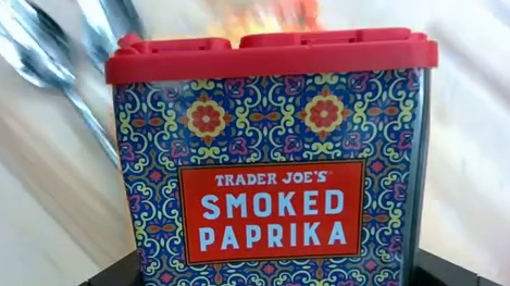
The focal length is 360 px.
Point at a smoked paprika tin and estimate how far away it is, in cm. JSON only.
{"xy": [273, 131], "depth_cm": 6.5}
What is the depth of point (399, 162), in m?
0.067
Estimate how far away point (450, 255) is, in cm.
21.4
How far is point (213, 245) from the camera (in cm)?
7.2
